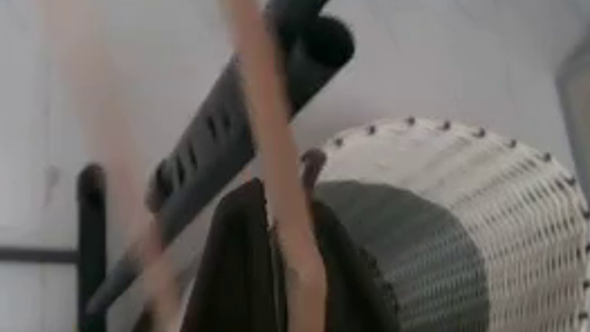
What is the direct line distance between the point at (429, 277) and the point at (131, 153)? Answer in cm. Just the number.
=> 44.6
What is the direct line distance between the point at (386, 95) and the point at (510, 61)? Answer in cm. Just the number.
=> 27.8
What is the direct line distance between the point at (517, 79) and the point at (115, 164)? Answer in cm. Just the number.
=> 75.1
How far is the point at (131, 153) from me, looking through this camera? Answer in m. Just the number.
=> 1.030
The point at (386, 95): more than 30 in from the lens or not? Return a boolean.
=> true
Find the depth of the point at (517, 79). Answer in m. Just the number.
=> 1.366
